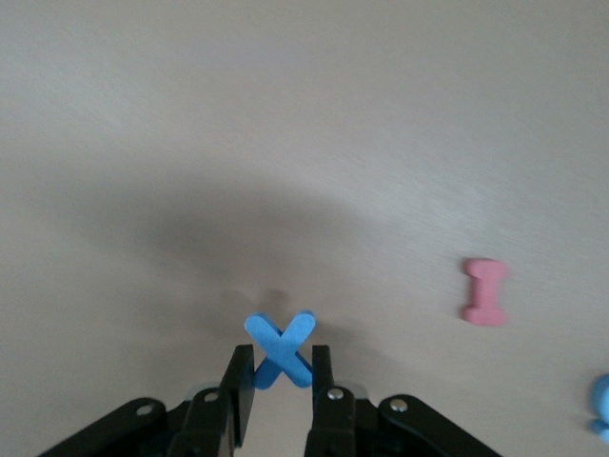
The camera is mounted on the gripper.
Query: Which is nearest the camera out of the spot at (271, 302) and the blue X-shaped letter at pixel (286, 333)?
Result: the blue X-shaped letter at pixel (286, 333)
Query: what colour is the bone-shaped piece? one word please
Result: pink
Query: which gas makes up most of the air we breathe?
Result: nitrogen makes up most of the air we breathe.
Query: In this picture, how far from the camera is the spot at (365, 188) in centimetres? Roughly is fine. Don't use digits.
Result: eighteen centimetres
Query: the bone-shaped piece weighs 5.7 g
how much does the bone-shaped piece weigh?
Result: it weighs 5.7 g.
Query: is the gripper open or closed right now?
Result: it's open, with its two fingers apart.
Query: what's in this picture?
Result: a black two-fingered gripper over a plain pale grey surface, with a blue x-shaped piece by its fingertips, a pink bone-shaped piece to the right and part of another blue piece at the right edge.
